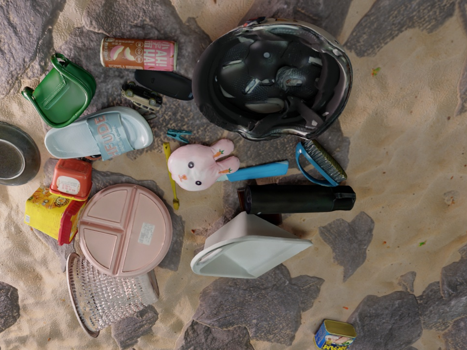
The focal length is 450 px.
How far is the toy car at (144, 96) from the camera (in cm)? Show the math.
Edge pixels: (121, 87), (161, 106)
Real size across the view ≈ 9.2 cm
Size in the image = √((161 − 121)² + (106 − 87)²) = 44 px
Distance = focal length × real size / size in the image = 450 × 9.2 / 44 = 94.1 cm
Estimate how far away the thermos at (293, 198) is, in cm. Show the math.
Edge pixels: (244, 200), (355, 196)
Real size across the view ≈ 25.5 cm
Size in the image = √((355 − 244)² + (200 − 196)²) = 111 px
Distance = focal length × real size / size in the image = 450 × 25.5 / 111 = 103.4 cm
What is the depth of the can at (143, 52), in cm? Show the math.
Edge pixels: (100, 51), (176, 56)
Real size across the view ≈ 15.0 cm
Size in the image = √((176 − 100)² + (56 − 51)²) = 76 px
Distance = focal length × real size / size in the image = 450 × 15.0 / 76 = 88.8 cm
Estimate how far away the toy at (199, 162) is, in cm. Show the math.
Edge pixels: (168, 169), (234, 147)
Real size across the view ≈ 15.9 cm
Size in the image = √((234 − 168)² + (169 − 147)²) = 70 px
Distance = focal length × real size / size in the image = 450 × 15.9 / 70 = 102.2 cm
